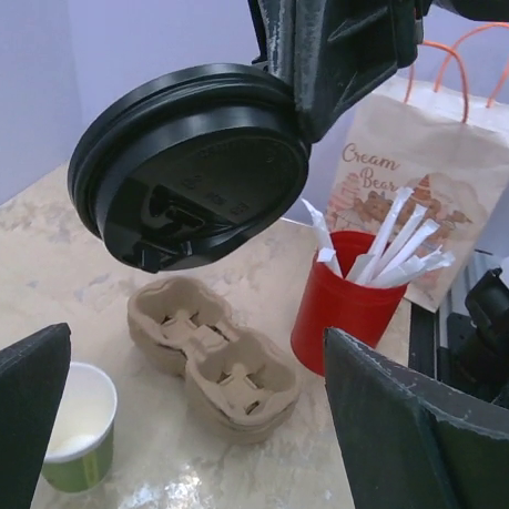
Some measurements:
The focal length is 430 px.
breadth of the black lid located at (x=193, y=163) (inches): 3.2
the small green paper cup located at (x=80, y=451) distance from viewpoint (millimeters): 333
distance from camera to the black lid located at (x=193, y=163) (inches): 5.3
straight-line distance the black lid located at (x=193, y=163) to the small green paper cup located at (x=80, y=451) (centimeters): 28.2
